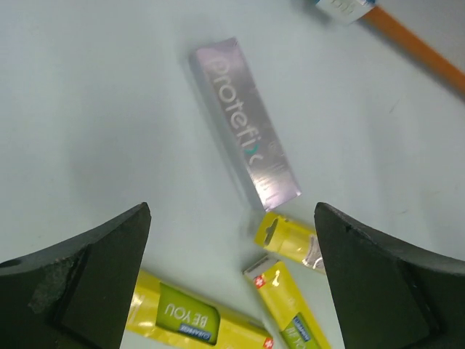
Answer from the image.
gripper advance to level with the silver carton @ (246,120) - 13.6 centimeters
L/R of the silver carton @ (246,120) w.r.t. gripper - right
